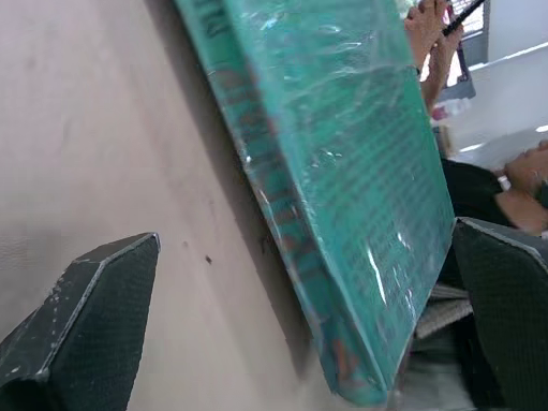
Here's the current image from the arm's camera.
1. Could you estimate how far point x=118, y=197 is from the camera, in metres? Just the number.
0.118
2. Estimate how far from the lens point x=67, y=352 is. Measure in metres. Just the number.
0.059
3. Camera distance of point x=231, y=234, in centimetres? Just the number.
16.1
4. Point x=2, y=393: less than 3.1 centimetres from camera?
nope
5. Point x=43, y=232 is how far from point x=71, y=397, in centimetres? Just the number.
5.0
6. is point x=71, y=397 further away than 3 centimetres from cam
yep
